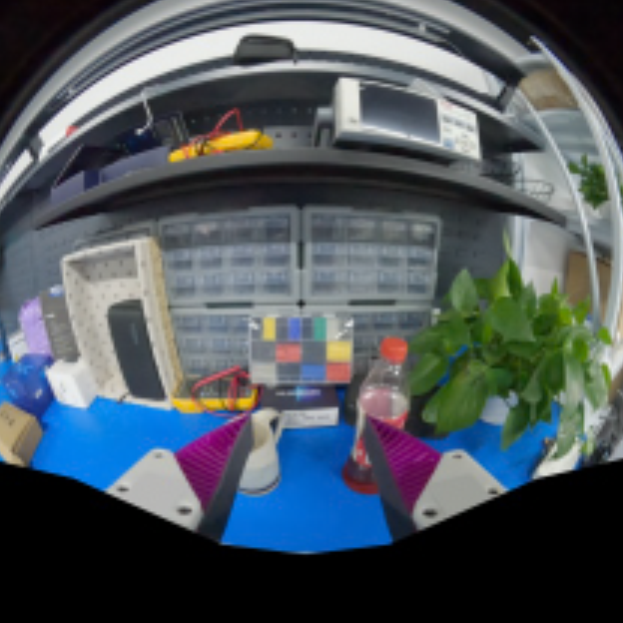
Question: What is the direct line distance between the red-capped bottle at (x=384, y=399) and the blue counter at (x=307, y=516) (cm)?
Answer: 19.8

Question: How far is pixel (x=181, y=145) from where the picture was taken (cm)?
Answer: 40.0

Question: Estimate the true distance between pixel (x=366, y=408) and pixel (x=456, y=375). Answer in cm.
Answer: 15.5

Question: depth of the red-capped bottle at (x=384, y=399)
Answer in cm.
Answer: 27.7

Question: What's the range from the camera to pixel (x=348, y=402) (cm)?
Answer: 42.6

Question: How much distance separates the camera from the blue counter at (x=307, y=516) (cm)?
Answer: 27.2

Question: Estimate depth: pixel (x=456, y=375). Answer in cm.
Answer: 33.2

